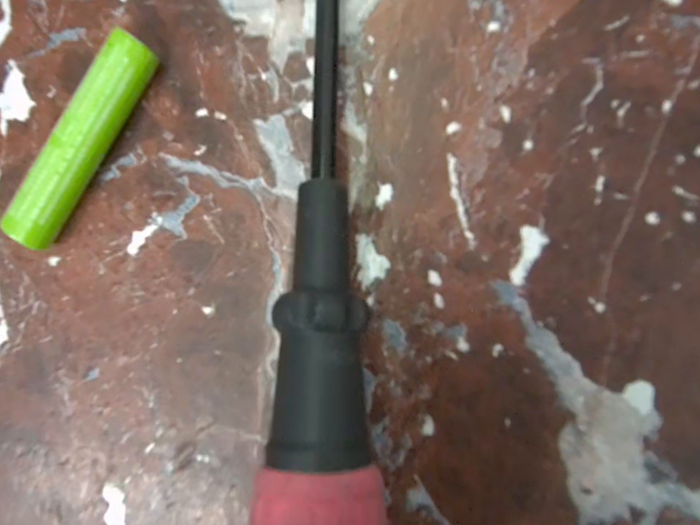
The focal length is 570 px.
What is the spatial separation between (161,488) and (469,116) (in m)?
0.089

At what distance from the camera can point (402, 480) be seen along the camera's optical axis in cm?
10.8

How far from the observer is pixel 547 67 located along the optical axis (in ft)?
0.349

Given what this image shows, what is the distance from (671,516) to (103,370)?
0.106 m

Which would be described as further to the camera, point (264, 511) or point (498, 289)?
point (498, 289)

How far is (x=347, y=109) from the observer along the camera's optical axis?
11.0 centimetres

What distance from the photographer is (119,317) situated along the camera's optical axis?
4.49 inches

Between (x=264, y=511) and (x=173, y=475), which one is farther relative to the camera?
(x=173, y=475)

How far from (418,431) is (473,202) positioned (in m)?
0.040

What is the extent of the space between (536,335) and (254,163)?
2.37 inches

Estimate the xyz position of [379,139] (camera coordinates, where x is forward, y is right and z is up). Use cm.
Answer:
(10.9, 0.5, 2.2)

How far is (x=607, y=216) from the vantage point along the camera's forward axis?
0.105 metres

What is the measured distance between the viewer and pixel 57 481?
0.115 metres

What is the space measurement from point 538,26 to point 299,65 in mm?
45

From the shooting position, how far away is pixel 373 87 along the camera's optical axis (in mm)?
110

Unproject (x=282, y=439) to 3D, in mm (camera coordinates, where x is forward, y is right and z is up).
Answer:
(84, -10, -24)

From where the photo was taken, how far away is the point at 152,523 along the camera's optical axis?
113 mm

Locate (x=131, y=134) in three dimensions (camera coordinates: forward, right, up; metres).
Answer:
(0.114, -0.045, 0.025)

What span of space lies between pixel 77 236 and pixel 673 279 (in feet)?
0.369

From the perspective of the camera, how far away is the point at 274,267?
11.1cm
